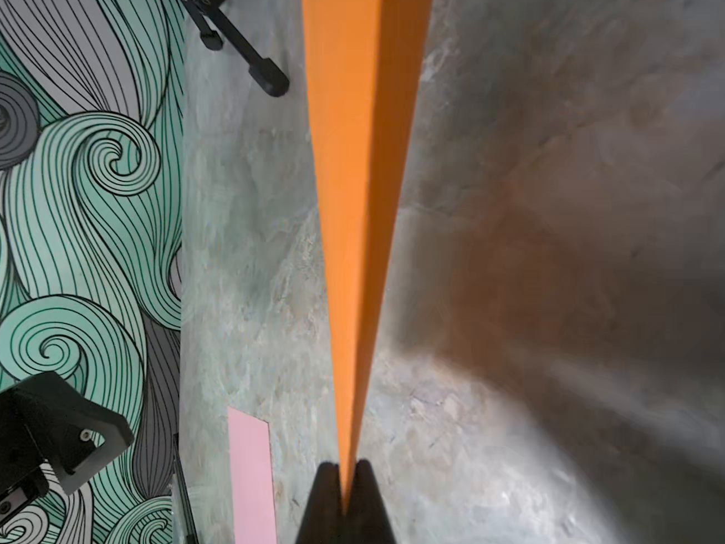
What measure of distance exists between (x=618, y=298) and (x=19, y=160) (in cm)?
69.4

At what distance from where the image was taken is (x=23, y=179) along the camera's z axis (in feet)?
1.64

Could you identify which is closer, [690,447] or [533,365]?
[690,447]

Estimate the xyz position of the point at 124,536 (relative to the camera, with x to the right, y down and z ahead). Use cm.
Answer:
(-46.7, 48.2, 69.1)

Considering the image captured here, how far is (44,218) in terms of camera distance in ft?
1.71

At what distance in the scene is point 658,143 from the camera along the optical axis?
0.07 metres

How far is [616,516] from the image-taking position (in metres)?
0.08

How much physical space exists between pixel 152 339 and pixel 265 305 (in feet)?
1.68

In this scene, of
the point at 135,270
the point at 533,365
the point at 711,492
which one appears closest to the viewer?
the point at 711,492

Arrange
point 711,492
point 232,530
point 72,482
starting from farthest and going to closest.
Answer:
point 232,530
point 72,482
point 711,492

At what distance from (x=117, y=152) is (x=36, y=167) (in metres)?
0.11

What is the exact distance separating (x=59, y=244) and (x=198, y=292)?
0.901 feet

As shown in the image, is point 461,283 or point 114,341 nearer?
point 461,283

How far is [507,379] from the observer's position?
100 mm

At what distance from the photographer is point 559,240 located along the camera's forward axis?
0.09m

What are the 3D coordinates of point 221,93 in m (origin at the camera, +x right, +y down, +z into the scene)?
(-0.132, -0.154, 0.341)

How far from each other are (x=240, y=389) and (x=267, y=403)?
2.75 inches

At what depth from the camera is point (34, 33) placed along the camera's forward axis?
1.563ft

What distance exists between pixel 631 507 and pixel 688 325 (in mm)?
36

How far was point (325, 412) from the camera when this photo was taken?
0.586 ft

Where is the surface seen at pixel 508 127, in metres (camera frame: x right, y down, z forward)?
(0.037, -0.035, 0.100)

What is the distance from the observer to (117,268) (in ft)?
1.93

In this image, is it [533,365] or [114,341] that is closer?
[533,365]
